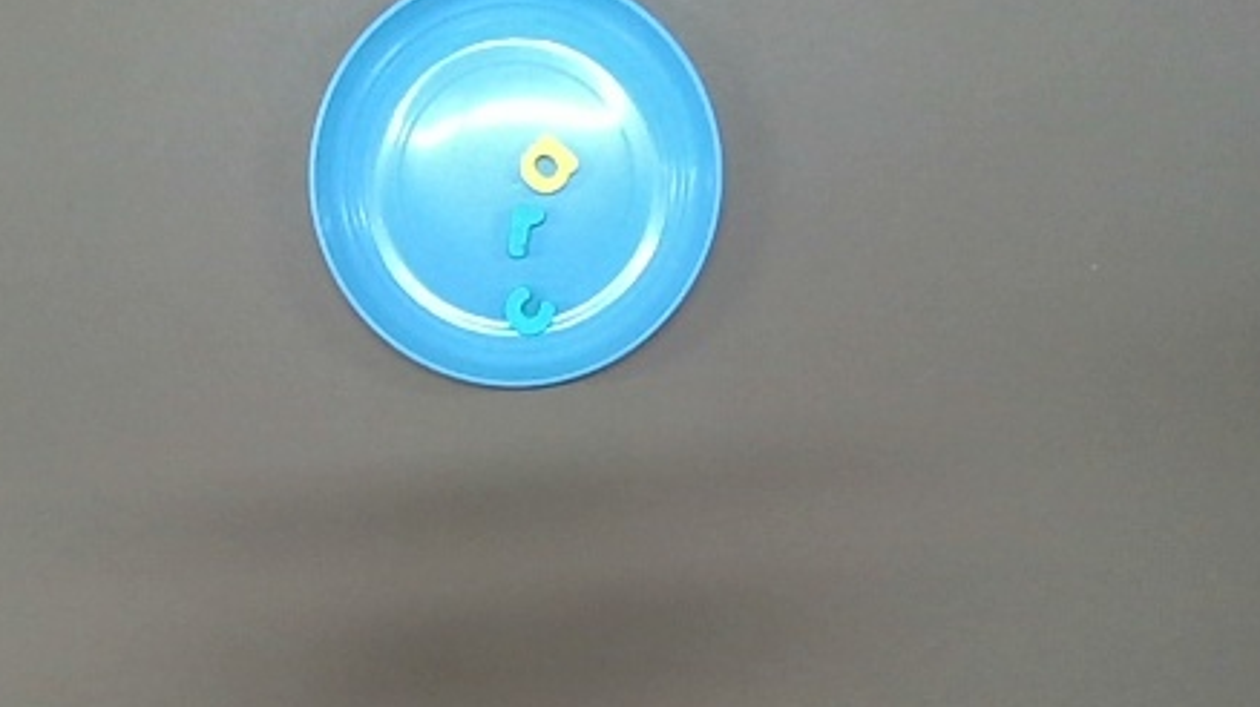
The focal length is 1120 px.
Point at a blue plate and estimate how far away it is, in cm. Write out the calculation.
Pixel: (516, 168)
Edges: (312, 176), (720, 176)
Apparent size = 720 - 312 = 408 px
True size ≈ 19.7 cm
Distance from the camera = focal length · true size / apparent size = 1120 · 19.7 / 408 = 54.1 cm
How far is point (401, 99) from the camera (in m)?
0.545
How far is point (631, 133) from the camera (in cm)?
54.7
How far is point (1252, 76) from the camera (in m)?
0.538
